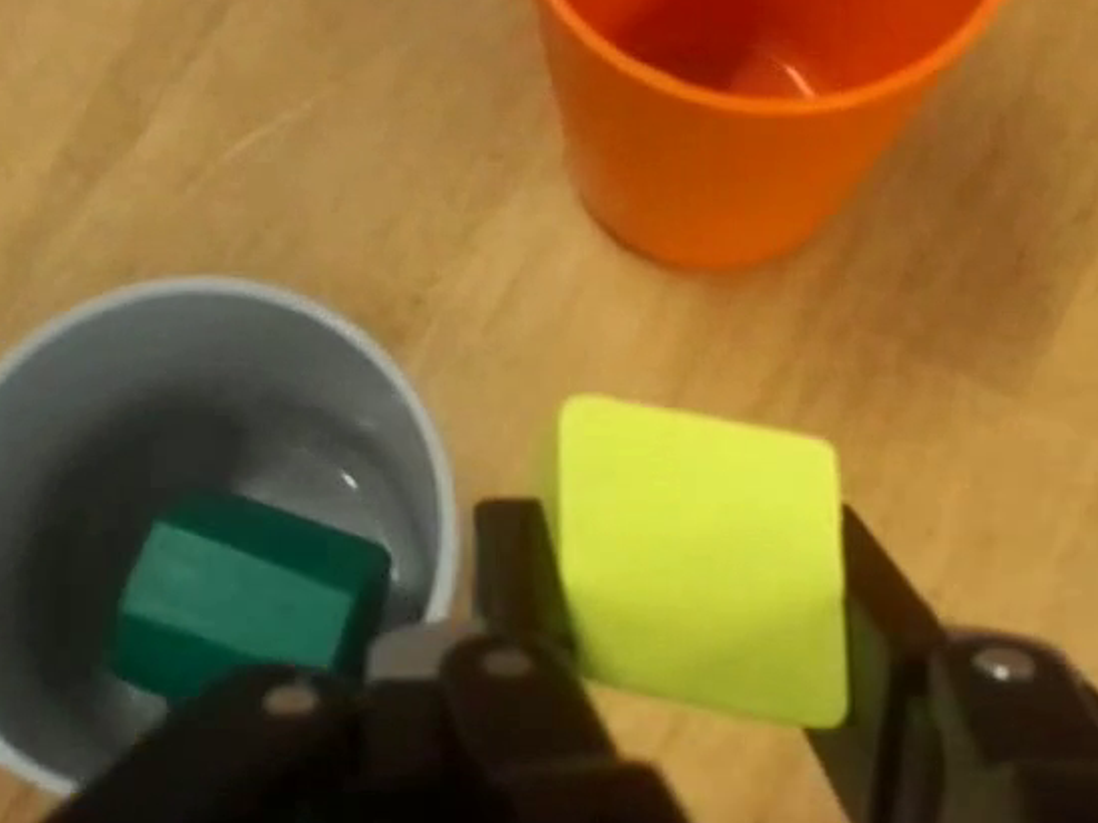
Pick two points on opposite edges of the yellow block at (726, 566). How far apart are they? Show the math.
Actual size ≈ 3.0 cm
Opposite edges: (550, 537), (843, 586)
Size in the image = √((843 − 550)² + (586 − 537)²) = 297 px
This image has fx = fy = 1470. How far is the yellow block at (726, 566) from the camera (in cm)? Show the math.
Depth = focal length × actual size ÷ size in the image = 1470 × 3.0 ÷ 297 = 14.8 cm
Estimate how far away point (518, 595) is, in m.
0.142
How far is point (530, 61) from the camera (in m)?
0.316
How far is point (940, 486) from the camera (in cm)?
28.1
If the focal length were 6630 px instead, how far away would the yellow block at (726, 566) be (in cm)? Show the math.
Depth = focal length × actual size ÷ size in the image = 6630 × 3.0 ÷ 297 = 67.0 cm
